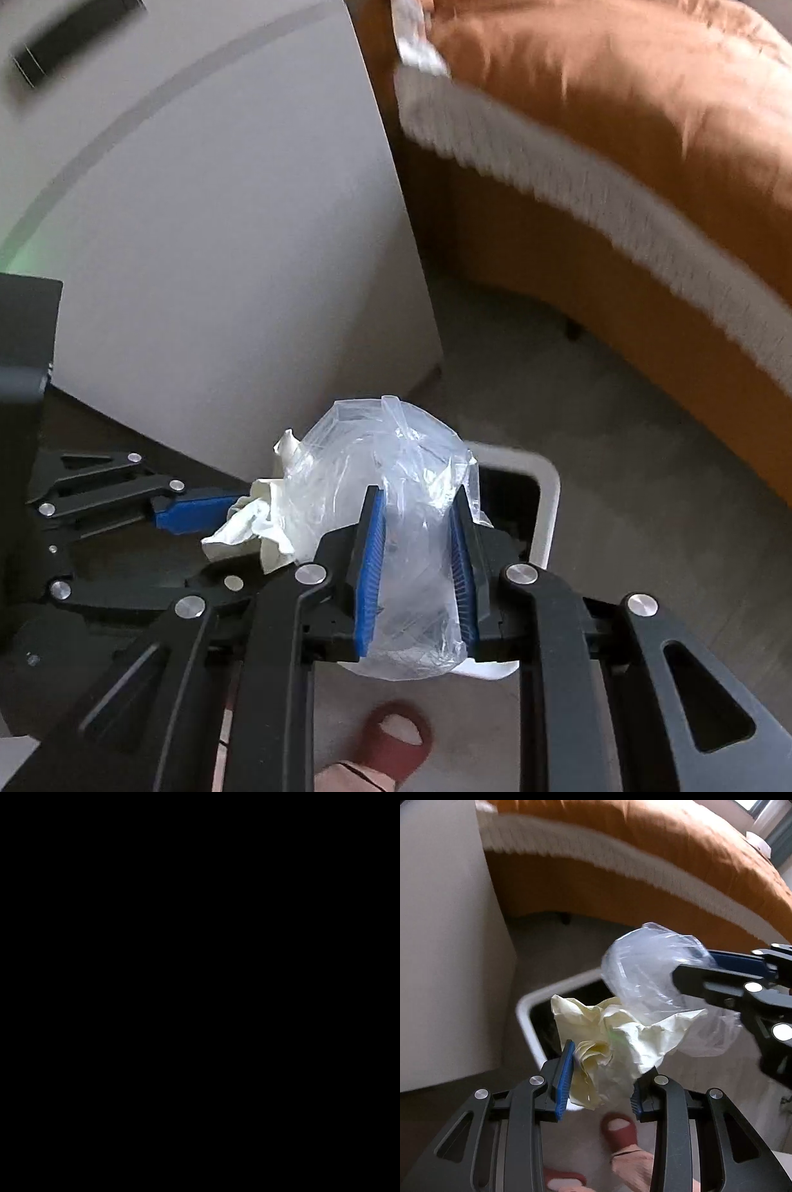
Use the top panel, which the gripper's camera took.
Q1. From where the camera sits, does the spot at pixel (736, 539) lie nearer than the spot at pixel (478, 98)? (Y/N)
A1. N

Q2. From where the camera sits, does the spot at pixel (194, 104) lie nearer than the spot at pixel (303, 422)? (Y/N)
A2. Y

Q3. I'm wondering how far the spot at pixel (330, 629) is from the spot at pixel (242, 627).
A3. 0.8 inches

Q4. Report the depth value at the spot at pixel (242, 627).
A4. 2.6 inches

